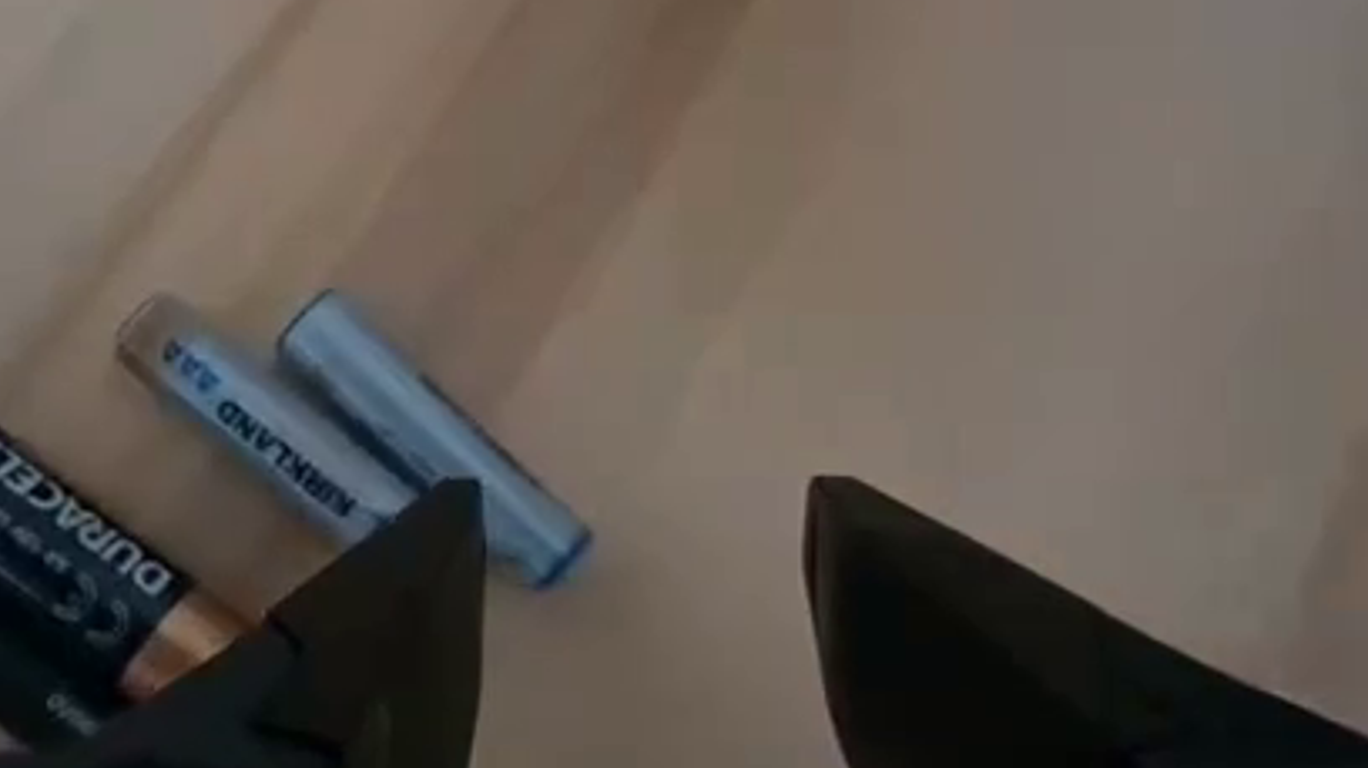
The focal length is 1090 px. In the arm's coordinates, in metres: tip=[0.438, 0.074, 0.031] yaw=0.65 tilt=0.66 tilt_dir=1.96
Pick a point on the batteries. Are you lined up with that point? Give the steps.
Batteries: at (115, 565)
Going straight down, the gripper lands at: (591, 545)
Gap right in the image ≈ -0.053 m
Gap up in the image ≈ -0.004 m
Image right, in the arm's axes = (cos(yaw), sin(yaw)) = (cos(0.65), sin(0.65)) = (0.796, 0.605)
Image up, in the arm's axes = (-sin(yaw), cos(yaw)) = (-0.605, 0.796)
Move = gap right × image right + gap up × image up = -0.053 × (0.796, 0.605) + (-0.004) × (-0.605, 0.796) = (-0.040, -0.035) m
Target = tip + move = (0.438, 0.074) + (-0.040, -0.035) = (0.398, 0.039) m
Length of the move = √((-0.040)² + (-0.035)²) = 0.053 m
Lined up (within 0.02 m)? 0.053 ≥ 0.02, so no
